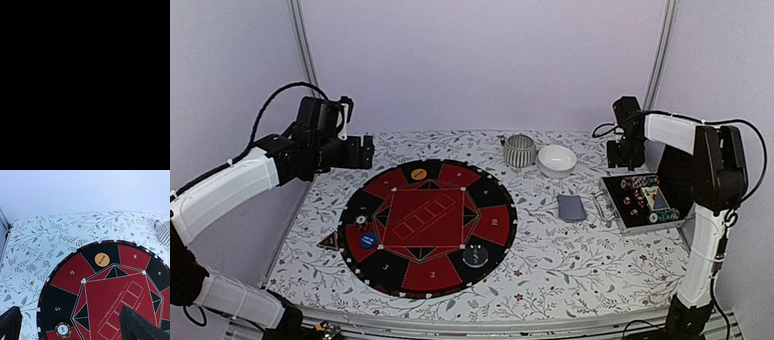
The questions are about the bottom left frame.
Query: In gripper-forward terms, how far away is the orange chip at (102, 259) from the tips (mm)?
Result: 269 millimetres
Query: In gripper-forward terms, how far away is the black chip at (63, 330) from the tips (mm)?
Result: 89 millimetres
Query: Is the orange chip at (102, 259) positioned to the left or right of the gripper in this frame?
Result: Right
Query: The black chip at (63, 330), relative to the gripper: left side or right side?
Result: Left
